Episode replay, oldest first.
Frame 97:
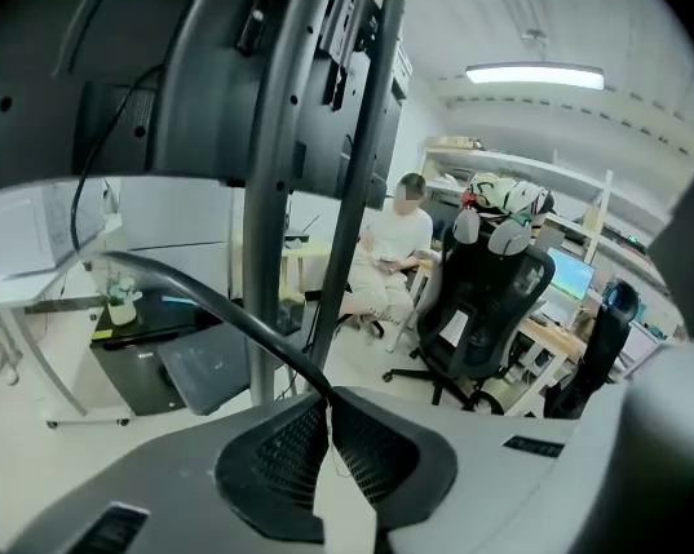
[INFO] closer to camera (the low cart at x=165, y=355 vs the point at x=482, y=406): The low cart at x=165, y=355.
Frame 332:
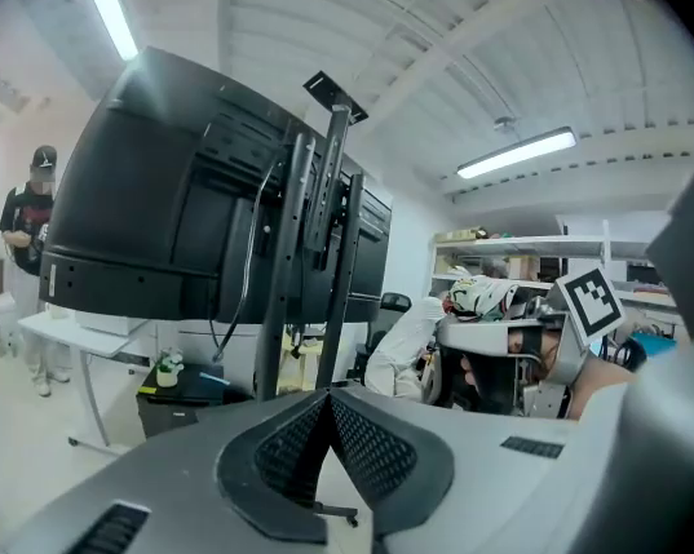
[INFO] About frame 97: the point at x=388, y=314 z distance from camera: 127.6 cm.
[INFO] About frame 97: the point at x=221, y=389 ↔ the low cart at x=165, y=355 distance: 17.9 cm.
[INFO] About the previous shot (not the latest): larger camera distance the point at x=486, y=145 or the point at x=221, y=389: The point at x=486, y=145.
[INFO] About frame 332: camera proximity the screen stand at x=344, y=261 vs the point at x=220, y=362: The screen stand at x=344, y=261.
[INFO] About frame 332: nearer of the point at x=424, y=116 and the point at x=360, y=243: The point at x=360, y=243.
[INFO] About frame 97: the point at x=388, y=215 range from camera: 146.3 cm.
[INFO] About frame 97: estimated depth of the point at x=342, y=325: 171.2 cm.
